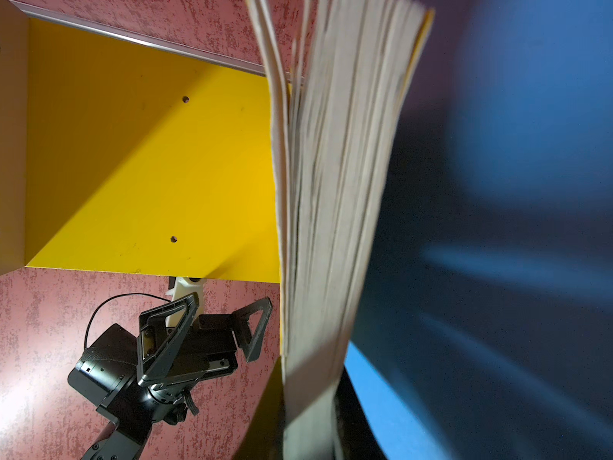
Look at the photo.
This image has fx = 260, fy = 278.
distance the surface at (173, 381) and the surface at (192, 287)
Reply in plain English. Somewhere around 11 cm.
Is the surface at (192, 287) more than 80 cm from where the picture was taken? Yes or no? no
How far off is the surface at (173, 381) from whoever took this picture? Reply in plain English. The camera is 27 cm from the surface at (173, 381).
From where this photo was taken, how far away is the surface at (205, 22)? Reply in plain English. The surface at (205, 22) sits about 42 cm away.
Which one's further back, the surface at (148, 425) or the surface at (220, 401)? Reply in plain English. It would be the surface at (220, 401).
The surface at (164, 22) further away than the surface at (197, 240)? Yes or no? yes
